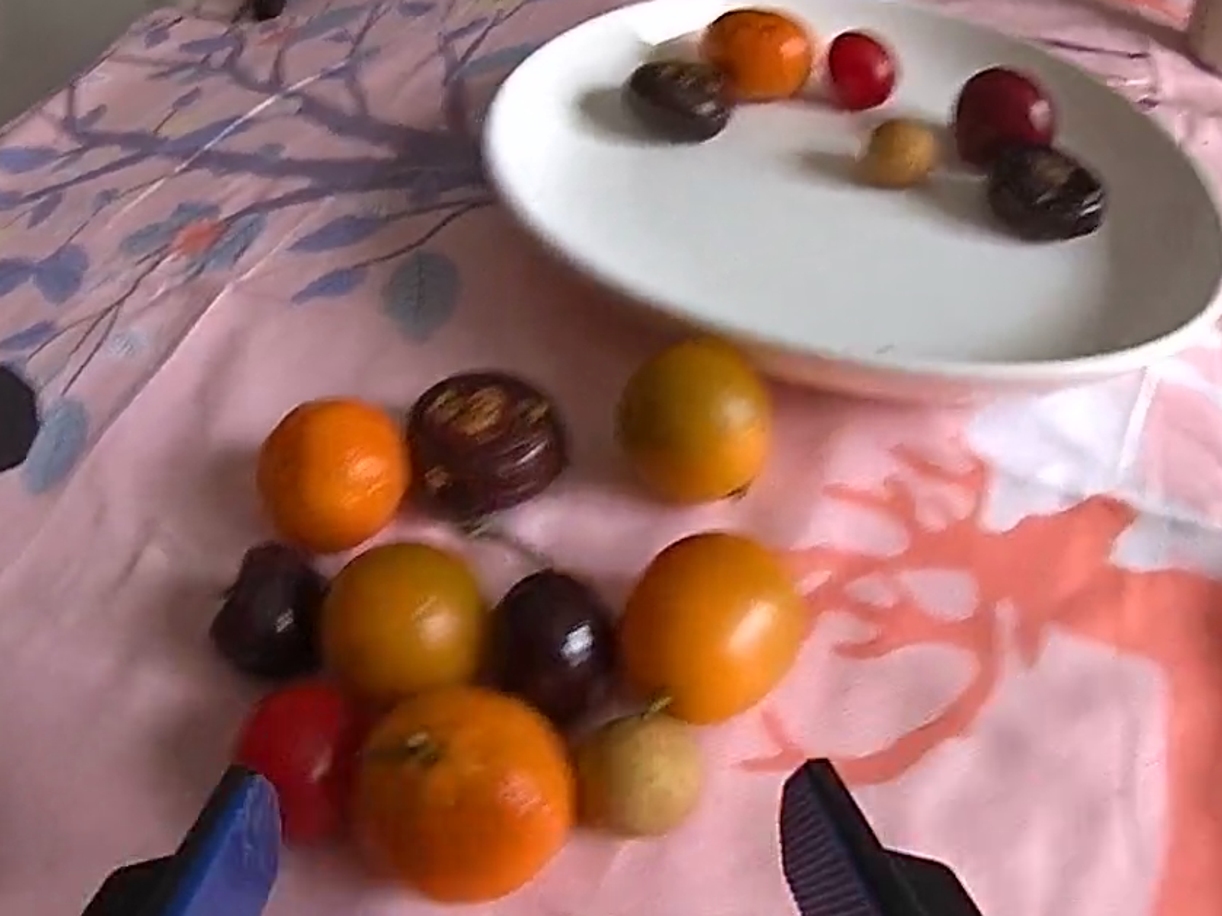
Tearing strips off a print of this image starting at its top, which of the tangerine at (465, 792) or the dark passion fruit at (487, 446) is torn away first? The dark passion fruit
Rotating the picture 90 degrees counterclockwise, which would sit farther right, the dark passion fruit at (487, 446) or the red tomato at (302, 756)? The red tomato
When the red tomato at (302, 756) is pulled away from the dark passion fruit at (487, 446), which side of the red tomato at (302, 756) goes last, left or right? Right
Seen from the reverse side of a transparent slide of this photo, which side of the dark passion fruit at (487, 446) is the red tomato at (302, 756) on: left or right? Right
